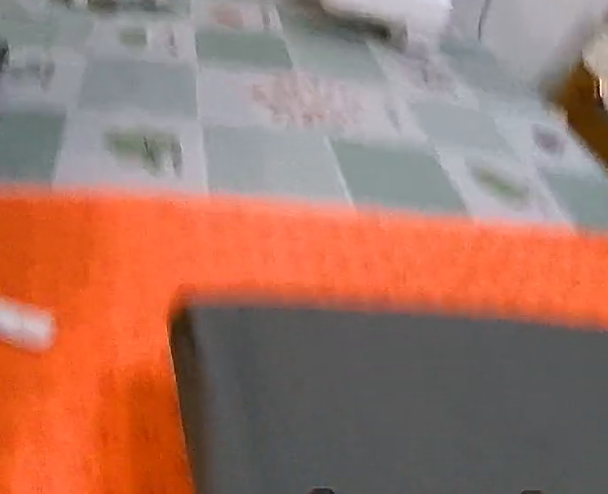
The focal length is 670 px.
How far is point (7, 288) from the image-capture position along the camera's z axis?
31.2 centimetres

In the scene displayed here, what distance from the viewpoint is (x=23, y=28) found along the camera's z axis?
565 millimetres

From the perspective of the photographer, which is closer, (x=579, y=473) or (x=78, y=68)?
(x=579, y=473)

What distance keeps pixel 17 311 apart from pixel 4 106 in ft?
0.73

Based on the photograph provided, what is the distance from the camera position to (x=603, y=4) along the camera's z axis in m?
1.17

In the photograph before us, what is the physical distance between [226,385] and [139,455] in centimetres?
7.5

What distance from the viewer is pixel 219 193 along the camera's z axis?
1.377 ft

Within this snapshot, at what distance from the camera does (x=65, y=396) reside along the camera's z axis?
10.69 inches

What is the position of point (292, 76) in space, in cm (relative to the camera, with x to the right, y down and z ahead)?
(-1.4, -15.5, 59.8)

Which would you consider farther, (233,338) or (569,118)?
(569,118)

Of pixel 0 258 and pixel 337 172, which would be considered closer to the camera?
pixel 0 258

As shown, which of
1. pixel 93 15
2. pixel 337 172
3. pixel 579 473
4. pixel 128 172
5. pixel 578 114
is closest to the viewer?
pixel 579 473

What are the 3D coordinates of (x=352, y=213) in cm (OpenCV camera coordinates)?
(3.2, -2.2, 43.9)

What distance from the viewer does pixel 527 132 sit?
0.64m

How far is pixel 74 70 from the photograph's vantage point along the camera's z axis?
0.52m

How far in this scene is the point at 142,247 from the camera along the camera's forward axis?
0.36 metres

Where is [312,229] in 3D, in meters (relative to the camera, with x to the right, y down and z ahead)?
(0.005, -0.011, 0.410)

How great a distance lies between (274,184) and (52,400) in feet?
0.73

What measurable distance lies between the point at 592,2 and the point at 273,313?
1.18 metres

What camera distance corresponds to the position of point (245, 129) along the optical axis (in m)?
0.50

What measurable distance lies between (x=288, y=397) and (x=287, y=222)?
20.4cm

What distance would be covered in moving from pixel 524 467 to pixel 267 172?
289mm

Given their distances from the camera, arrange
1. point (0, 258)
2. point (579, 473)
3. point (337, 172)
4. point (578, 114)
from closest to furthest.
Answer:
point (579, 473) → point (0, 258) → point (337, 172) → point (578, 114)
